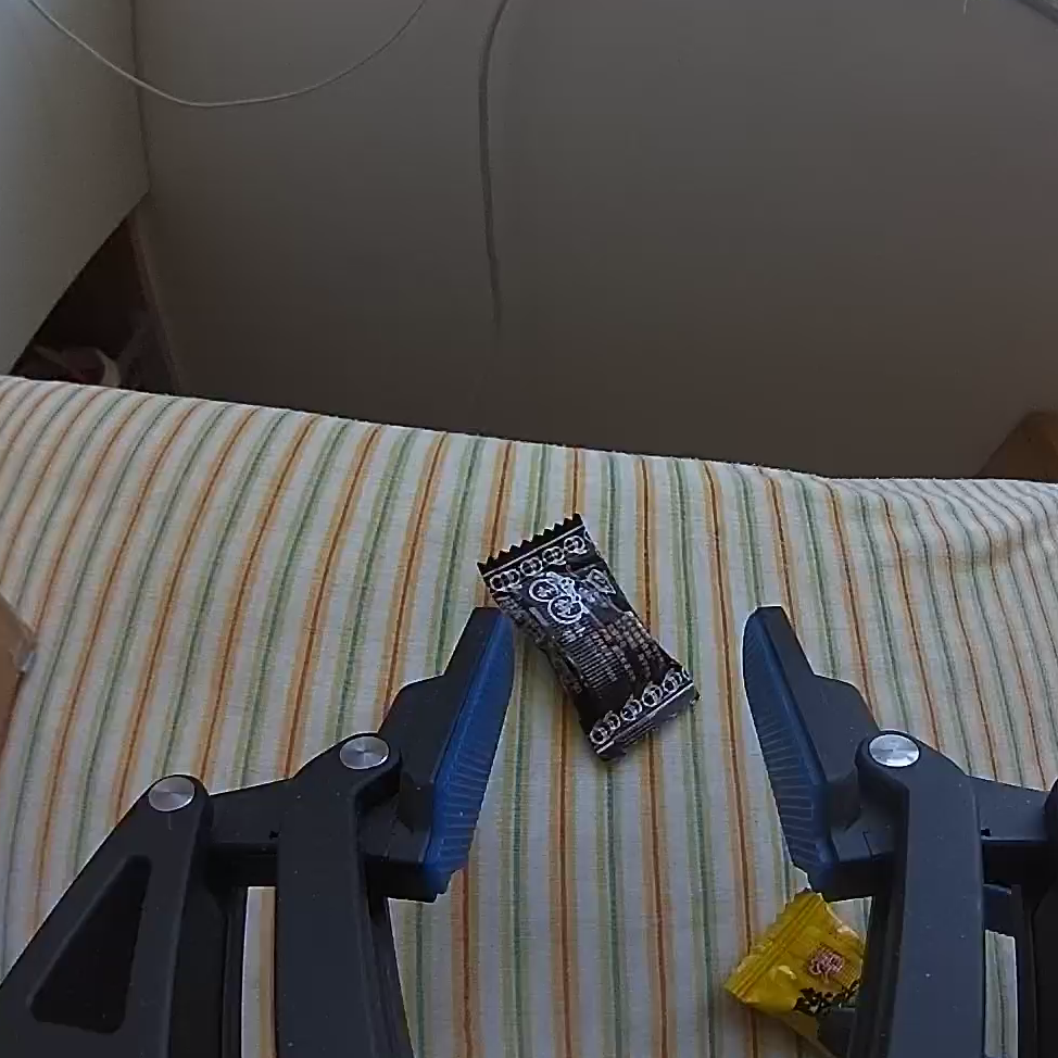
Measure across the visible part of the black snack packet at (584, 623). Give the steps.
Actual size ~ 5.1 cm
Endpoints: (529, 539), (653, 730)
Size in pixels = sqrt((653 - 529)**2 + (730 - 539)**2) = 228 px
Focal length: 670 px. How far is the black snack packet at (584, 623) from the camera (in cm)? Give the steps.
Distance from the camera = focal length * actual size / size in pixels = 670 * 5.1 / 228 = 15.0 cm
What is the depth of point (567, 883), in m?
0.11
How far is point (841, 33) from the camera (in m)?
0.39
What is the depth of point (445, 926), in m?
0.10
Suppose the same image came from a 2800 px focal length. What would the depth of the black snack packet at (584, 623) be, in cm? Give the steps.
Distance from the camera = focal length * actual size / size in pixels = 2800 * 5.1 / 228 = 62.6 cm
